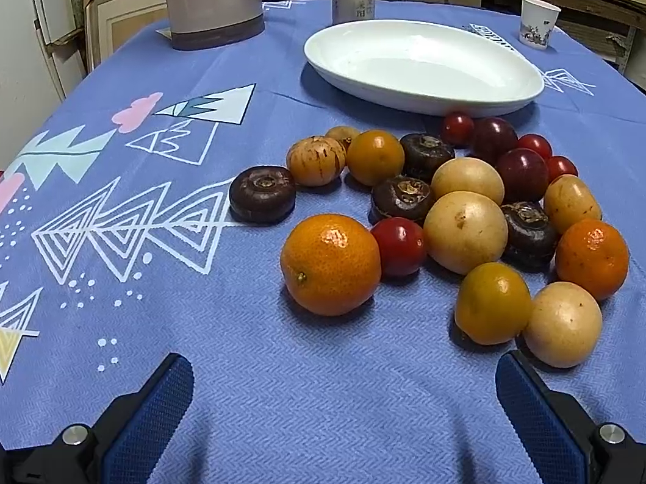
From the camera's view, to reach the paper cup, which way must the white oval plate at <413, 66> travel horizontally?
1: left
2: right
2: right

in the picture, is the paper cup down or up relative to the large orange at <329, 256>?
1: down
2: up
2: up

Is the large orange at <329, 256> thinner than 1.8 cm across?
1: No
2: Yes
1: No

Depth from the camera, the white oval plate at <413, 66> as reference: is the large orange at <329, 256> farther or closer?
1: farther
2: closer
2: closer

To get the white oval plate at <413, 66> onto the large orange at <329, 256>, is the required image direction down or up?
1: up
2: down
2: down

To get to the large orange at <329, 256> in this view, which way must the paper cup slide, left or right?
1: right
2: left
2: left

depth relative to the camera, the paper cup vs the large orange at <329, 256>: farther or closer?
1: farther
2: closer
1: farther

